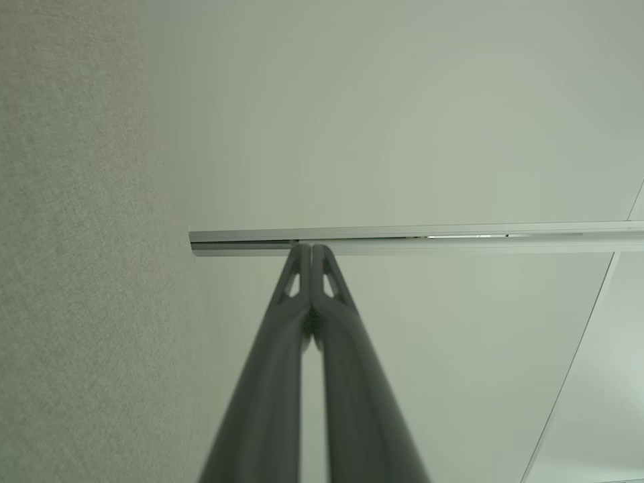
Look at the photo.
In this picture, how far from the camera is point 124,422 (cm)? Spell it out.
twenty-six centimetres
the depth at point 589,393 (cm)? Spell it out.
one hundred centimetres
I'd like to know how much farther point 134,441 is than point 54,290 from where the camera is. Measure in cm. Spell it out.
eight centimetres
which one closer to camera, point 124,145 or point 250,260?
point 124,145
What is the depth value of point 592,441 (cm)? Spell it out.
one hundred twelve centimetres
